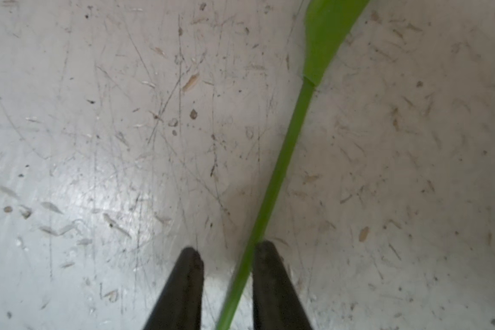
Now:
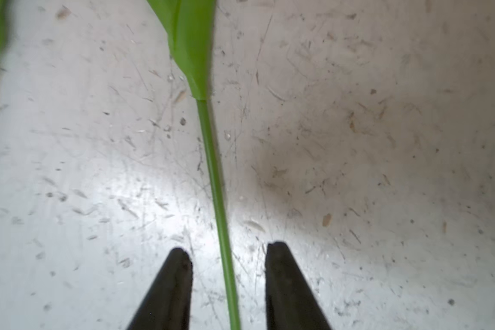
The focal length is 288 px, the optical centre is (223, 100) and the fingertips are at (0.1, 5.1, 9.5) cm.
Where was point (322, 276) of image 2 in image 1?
[357, 300]
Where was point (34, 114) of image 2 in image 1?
out of view
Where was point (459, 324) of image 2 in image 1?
out of view
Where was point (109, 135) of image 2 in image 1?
[94, 130]
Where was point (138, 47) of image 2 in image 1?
[137, 17]
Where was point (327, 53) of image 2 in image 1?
[371, 37]
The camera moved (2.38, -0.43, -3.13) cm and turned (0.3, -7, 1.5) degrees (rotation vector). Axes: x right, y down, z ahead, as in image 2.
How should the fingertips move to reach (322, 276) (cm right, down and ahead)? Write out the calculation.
In image 1: (357, 300)
Lens distortion: small
With the camera's turn undone = (357, 300) rotated by (-0.3, 7, -1.5) degrees = (409, 312)
Parallax in x = 409 - 322 = 87 px
Pixels from centre = 409 - 223 = 186 px
Depth = (focal length * move right - pixels from centre * move ahead) / parallax = (288 * 2.38 - 186 * (-3.13)) / 87 = (685.44 - (-582.18)) / 87 = 1267.62 / 87 = 14.6 cm
Right of the camera ~ 5.0 cm
Down from the camera ~ 8.3 cm
From the fingertips = (right, down, depth) - fingertips = (5.0, 8.3, 14.6) - (0.1, 5.1, 9.5) = (4.9, 3.2, 5.1) cm
If I closed now, would that point be between the fingertips? no
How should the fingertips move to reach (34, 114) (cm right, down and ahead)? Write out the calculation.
In image 1: out of view, so can't triangulate
Depth ~ 15.9 cm
Right of the camera = (x - centre x) * depth / focal length = (34 - 223) * 15.9 / 288 = -10.4 cm
Down from the camera = (y - centre y) * depth / focal length = (114 - 100) * 15.9 / 288 = 0.8 cm
From the fingertips = (right, down, depth) - fingertips = (-10.4, 0.8, 15.9) - (0.1, 5.1, 9.5) = (-10.5, -4.3, 6.4) cm
If I closed now, would that point be between the fingertips? no
